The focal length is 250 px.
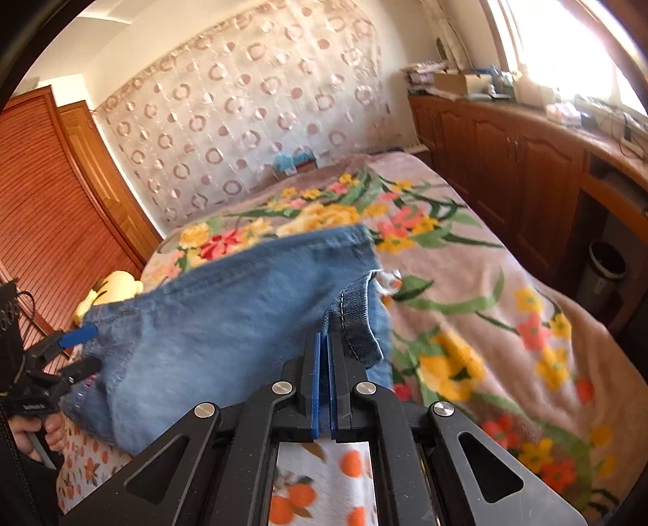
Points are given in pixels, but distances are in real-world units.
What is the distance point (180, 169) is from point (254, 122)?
699mm

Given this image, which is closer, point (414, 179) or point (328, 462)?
point (328, 462)

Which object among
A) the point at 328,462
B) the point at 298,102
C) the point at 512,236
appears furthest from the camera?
the point at 298,102

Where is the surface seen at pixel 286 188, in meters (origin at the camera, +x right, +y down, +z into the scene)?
(-0.181, -0.458, 1.222)

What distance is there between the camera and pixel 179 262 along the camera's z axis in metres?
1.018

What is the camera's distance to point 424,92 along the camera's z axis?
1322mm

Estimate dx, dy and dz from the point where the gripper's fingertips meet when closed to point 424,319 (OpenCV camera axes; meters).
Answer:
(0.187, 0.037, 0.324)

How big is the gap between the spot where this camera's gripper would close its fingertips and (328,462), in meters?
0.125

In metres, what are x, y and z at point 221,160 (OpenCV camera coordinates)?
(-0.777, -0.916, 1.714)

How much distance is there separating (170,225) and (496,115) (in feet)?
8.224

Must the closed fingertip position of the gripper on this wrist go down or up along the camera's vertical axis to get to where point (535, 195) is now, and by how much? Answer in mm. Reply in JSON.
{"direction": "up", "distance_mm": 405}

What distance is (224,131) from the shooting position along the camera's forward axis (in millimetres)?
1574

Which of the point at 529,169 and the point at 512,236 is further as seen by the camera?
the point at 512,236

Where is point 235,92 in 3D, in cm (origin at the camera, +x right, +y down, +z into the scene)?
(-62.3, -133.8, 139.1)

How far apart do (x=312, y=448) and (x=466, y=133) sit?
1.533m

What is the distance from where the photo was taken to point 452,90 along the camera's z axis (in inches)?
41.11

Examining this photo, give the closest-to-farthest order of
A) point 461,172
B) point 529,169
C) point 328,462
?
point 328,462 → point 529,169 → point 461,172

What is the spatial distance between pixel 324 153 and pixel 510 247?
1.433 m

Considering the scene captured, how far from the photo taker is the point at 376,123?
165.7cm

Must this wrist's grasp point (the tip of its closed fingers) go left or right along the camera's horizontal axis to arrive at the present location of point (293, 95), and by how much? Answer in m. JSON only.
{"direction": "left", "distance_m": 0.214}

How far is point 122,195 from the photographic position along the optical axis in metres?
1.587

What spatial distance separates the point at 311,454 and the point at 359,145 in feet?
6.526

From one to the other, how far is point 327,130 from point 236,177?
78.6cm

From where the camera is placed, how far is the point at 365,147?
1.776 metres

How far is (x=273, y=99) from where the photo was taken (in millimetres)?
1484

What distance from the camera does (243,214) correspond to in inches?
45.98

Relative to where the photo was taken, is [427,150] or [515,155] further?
[427,150]
